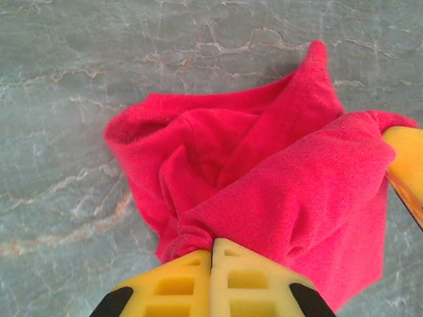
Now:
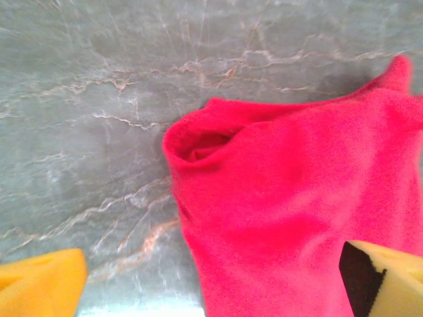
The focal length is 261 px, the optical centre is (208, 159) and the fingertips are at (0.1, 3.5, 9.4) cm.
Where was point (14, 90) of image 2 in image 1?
[3, 79]
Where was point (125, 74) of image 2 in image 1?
[95, 65]
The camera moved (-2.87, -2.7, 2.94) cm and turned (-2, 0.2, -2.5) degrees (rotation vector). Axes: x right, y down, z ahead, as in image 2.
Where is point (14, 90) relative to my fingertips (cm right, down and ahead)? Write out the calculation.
Same point in image 1: (3, 79)
Lens distortion: small
Corrected for the turn = (3, 79) rotated by (2, -0.2, 2.5) degrees = (3, 60)
Parallax in y = 60 − 90 = -30 px
Pixels from centre = 60 − 159 = -99 px
Depth = (focal length × move down − pixels from centre × move ahead) ÷ parallax = (261 × (-2.7) − (-99) × 2.94) ÷ (-30) = (-704.7 − (-291.06)) ÷ (-30) = -413.64 ÷ (-30) = 13.8 cm
Right of the camera ≈ -10.4 cm
Down from the camera ≈ -3.7 cm
Offset = (right, down, depth) − fingertips = (-10.4, -3.7, 13.8) − (0.1, 3.5, 9.4) = (-10.5, -7.2, 4.4) cm
Between the fingers? no
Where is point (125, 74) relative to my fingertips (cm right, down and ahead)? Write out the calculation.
Same point in image 1: (95, 65)
Lens distortion: small
Corrected for the turn = (95, 65) rotated by (2, -0.2, 2.5) degrees = (97, 49)
Parallax in x = 97 − 125 = -28 px
Pixels from centre = 97 − 208 = -111 px
Depth = (focal length × move right − pixels from centre × move ahead) ÷ parallax = (261 × (-2.87) − (-111) × 2.94) ÷ (-28) = (-749.07 − (-326.34)) ÷ (-28) = -422.73 ÷ (-28) = 15.1 cm
Right of the camera = (x − centre x) × depth ÷ focal length = (125 − 208) × 15.1 ÷ 261 = -4.8 cm
Down from the camera = (y − centre y) × depth ÷ focal length = (74 − 159) × 15.1 ÷ 261 = -4.9 cm
Offset = (right, down, depth) − fingertips = (-4.8, -4.9, 15.1) − (0.1, 3.5, 9.4) = (-4.9, -8.4, 5.7) cm
Between the fingers? no
